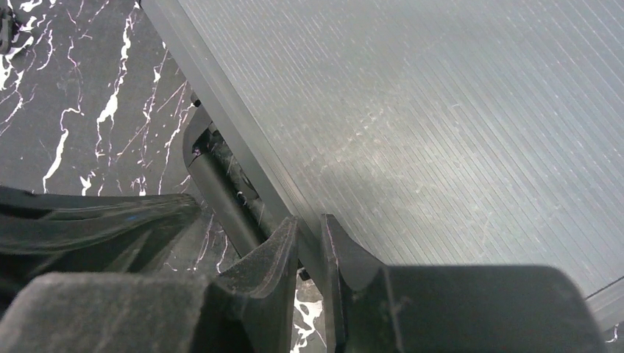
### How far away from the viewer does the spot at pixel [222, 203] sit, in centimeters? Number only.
24.4

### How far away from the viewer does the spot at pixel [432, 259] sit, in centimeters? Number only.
14.4

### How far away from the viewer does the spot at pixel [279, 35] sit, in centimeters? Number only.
16.1

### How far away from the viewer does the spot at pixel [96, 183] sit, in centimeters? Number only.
28.3

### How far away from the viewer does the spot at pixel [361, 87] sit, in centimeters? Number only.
15.4

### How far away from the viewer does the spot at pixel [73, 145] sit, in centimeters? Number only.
28.9

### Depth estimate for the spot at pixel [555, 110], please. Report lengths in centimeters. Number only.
14.1

